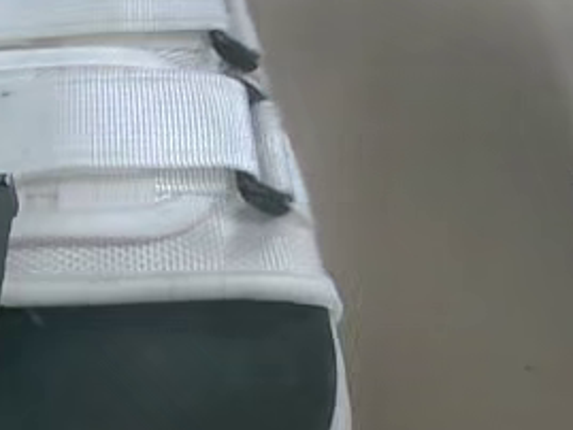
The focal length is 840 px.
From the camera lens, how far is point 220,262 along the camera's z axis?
0.553ft

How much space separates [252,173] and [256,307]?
2.8 centimetres

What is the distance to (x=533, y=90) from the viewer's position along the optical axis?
0.294 m

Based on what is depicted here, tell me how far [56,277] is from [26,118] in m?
0.035

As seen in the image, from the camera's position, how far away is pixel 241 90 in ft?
0.627

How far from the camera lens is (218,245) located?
0.170 m

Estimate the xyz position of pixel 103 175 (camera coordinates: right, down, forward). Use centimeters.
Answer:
(-3.7, -0.8, 16.7)

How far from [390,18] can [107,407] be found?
215mm

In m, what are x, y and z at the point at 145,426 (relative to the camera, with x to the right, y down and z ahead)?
(-0.025, 0.037, 0.148)

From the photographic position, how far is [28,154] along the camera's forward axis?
6.51 inches

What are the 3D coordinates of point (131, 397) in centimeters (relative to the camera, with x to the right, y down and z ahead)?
(-2.8, 3.3, 15.2)

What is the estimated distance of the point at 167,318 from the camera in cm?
16.6

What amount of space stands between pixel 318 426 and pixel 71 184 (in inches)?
2.63

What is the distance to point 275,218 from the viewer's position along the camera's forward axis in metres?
0.179

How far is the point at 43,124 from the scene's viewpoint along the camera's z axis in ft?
0.558

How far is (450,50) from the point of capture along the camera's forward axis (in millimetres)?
308
